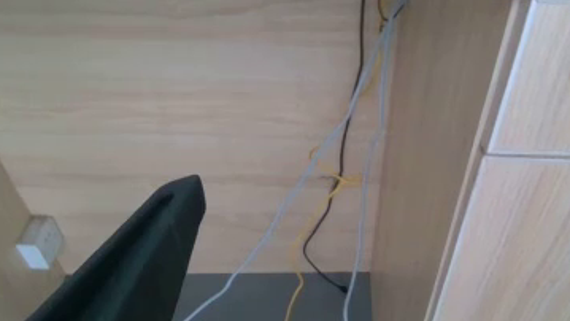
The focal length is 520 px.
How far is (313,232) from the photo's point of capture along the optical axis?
1138mm

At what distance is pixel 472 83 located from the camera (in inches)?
16.72

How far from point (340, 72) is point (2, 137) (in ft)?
2.018

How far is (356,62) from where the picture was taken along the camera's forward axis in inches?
33.91

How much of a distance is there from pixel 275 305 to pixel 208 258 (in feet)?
0.617

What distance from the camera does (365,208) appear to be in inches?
42.20

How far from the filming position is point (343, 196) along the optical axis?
1.053m

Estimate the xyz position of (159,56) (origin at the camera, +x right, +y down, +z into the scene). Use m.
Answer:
(-0.193, -0.161, 0.893)

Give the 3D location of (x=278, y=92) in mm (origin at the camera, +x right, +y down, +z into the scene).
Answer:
(-8, -111, 916)

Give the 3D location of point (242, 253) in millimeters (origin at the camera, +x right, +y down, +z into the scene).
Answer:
(-94, 210, 1187)

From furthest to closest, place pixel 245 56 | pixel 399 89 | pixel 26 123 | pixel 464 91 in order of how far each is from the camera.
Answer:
pixel 26 123, pixel 245 56, pixel 399 89, pixel 464 91

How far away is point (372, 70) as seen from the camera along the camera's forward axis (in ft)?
2.821

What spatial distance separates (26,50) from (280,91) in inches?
15.43

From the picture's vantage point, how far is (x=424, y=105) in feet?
1.991

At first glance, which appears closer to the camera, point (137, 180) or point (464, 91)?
point (464, 91)

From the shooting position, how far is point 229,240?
1.157 metres

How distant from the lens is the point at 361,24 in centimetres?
81.9

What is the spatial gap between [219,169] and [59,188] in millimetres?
323

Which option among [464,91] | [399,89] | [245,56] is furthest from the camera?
[245,56]

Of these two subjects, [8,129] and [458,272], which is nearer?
[458,272]

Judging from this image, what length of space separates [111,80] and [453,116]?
630 mm

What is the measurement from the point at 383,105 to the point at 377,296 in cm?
39.8

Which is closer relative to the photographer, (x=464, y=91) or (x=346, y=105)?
(x=464, y=91)
